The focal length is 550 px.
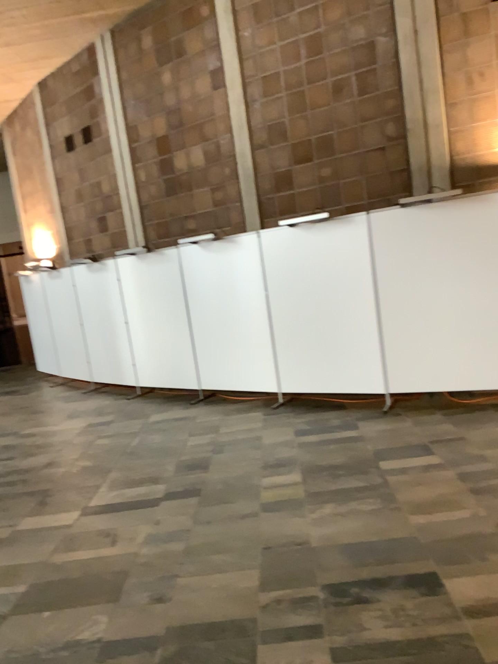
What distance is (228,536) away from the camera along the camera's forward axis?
3322 millimetres

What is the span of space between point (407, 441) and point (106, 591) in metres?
2.61

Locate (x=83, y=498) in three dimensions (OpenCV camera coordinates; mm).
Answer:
(-1272, 1337, 4227)

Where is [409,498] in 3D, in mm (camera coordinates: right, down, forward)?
(1038, 1110, 3508)

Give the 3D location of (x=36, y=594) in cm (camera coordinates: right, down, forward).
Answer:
(-117, 149, 302)

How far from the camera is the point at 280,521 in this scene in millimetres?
3426

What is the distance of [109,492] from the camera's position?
4.25m

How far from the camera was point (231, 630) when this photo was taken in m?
2.49

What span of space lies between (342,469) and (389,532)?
0.94 metres

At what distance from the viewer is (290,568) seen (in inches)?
115

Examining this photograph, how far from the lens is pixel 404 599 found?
256cm

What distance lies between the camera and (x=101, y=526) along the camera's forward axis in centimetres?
371

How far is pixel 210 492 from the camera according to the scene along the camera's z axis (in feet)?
13.1

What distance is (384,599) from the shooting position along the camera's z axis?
258 centimetres
